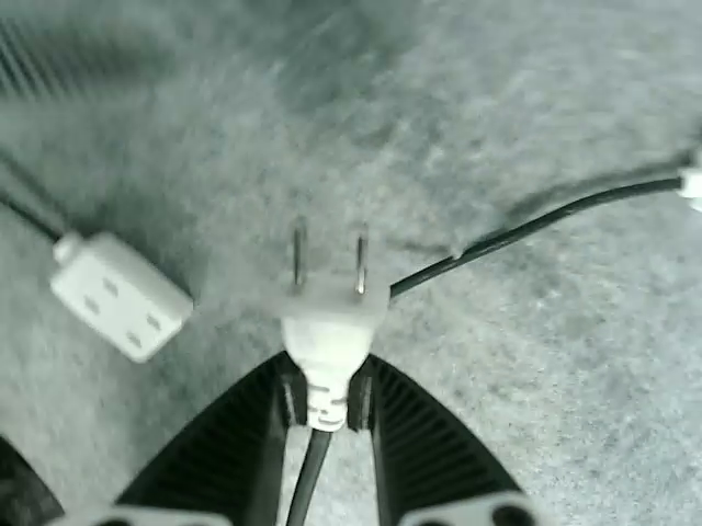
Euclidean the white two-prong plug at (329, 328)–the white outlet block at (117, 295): 13.1 cm
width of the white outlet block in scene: 3.5 cm
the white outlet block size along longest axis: 6.0 cm
